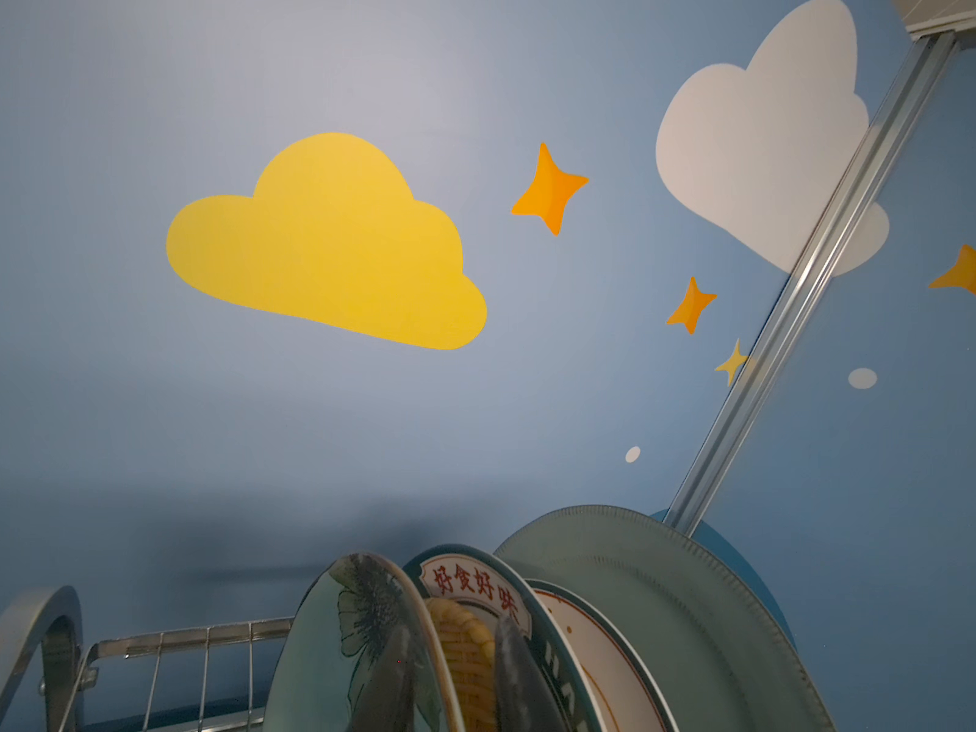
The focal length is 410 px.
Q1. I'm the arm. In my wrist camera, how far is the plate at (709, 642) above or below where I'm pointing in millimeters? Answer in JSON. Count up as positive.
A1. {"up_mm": -90}

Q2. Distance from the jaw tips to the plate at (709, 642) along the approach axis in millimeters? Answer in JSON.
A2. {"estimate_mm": 61}

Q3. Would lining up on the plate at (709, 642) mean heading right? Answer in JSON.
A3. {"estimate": true}

